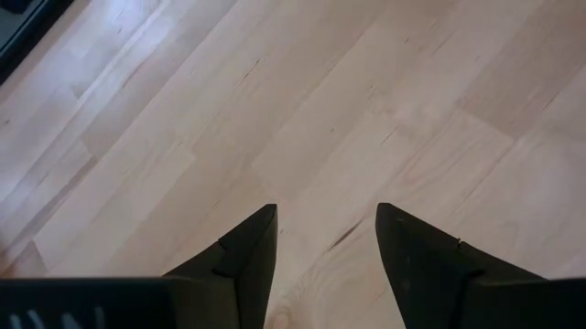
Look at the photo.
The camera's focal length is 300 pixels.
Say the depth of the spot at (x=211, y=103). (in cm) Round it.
The camera is 28 cm from the spot at (x=211, y=103).

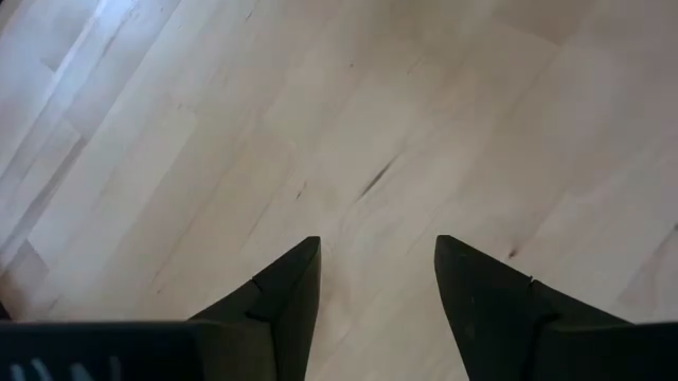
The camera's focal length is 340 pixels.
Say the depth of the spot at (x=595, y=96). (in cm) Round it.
The camera is 18 cm from the spot at (x=595, y=96).

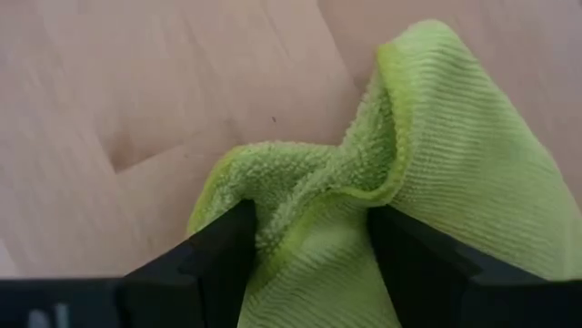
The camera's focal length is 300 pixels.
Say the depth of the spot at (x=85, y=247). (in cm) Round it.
The camera is 10 cm from the spot at (x=85, y=247).

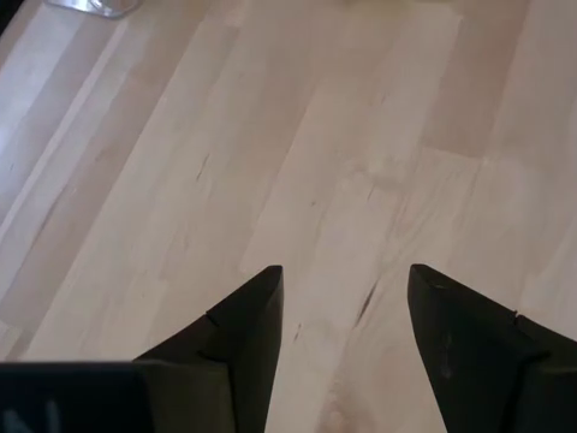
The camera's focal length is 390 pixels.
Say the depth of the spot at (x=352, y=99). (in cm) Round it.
The camera is 31 cm from the spot at (x=352, y=99).

